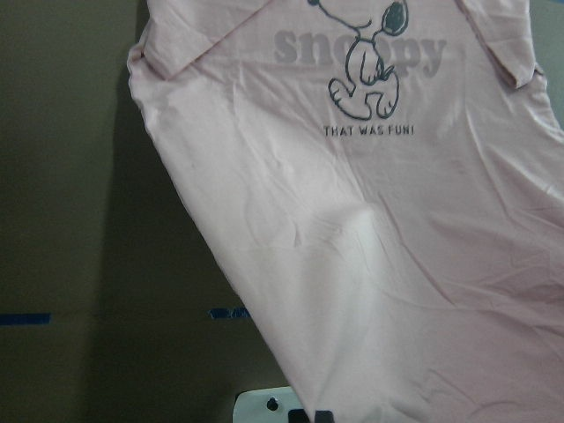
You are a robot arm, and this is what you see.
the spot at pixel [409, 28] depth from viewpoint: 0.45 m
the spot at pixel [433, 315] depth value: 0.41 m
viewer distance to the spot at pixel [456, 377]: 0.39 m
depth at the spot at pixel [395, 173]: 0.44 m
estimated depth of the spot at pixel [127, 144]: 0.39 m
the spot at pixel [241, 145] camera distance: 0.38 m
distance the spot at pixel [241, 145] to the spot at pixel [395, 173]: 0.17 m
